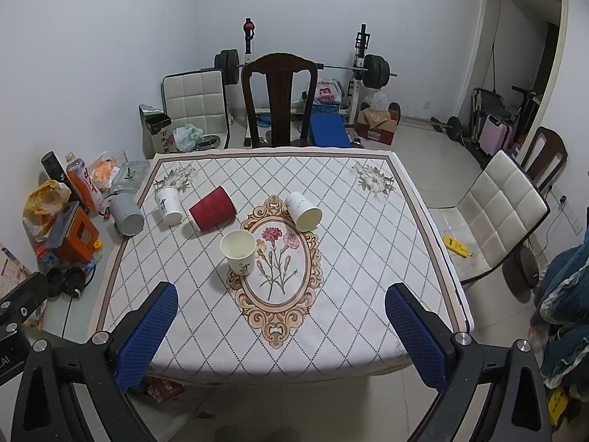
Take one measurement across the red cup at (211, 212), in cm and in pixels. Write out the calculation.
True size: about 10.1 cm
Edge pixels: (196, 224), (231, 199)
Apparent size = sqrt((231 - 196)^2 + (224 - 199)^2) = 43 px
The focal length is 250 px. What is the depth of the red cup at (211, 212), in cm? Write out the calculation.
Depth = focal length * true size / apparent size = 250 * 10.1 / 43 = 58.7 cm
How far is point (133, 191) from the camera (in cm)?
70.8
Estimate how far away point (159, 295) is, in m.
0.10
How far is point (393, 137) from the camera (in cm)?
212.3
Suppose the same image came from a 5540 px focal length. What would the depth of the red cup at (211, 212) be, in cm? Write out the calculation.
Depth = focal length * true size / apparent size = 5540 * 10.1 / 43 = 1301.3 cm
